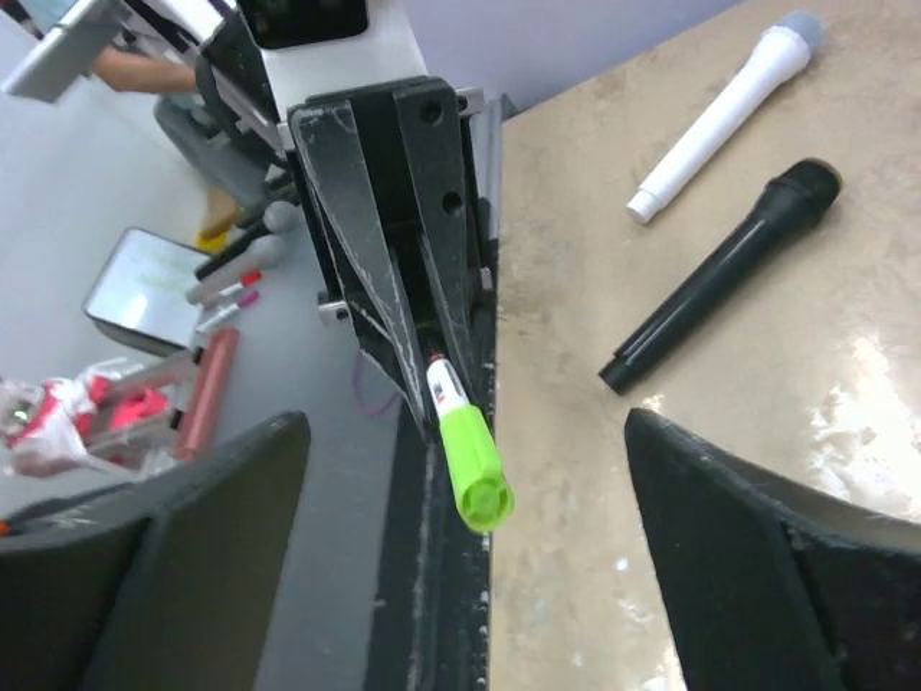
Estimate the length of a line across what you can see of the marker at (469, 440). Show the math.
Real size ≈ 1.1 cm
Endpoints: (445, 449), (490, 434)
Size in the image = √((490 − 445)² + (449 − 434)²) = 47 px
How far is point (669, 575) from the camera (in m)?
0.12
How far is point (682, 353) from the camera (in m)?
0.45
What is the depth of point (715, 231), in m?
0.49
